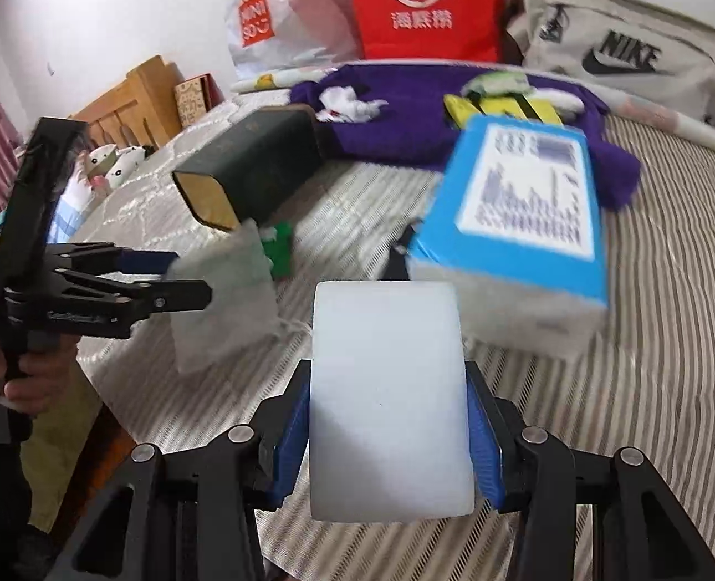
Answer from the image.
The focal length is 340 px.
the white rectangular foam block at (389, 404) range from camera - 10 cm
the surface at (405, 237) range from camera - 23 cm
the surface at (407, 184) range from camera - 27 cm
the surface at (259, 361) range from camera - 19 cm
